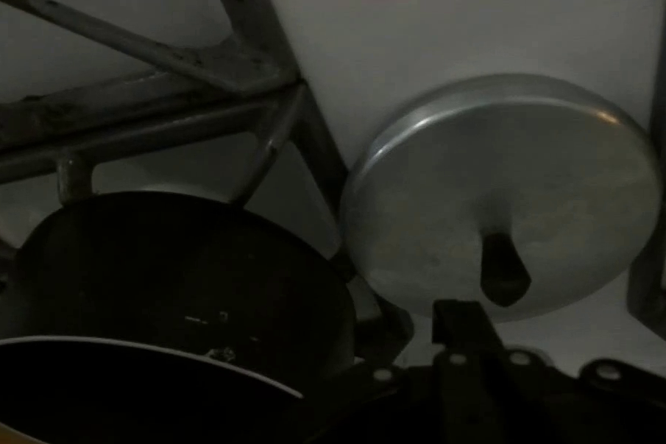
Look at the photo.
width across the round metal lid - 15 centimeters.
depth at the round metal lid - 24 centimeters.
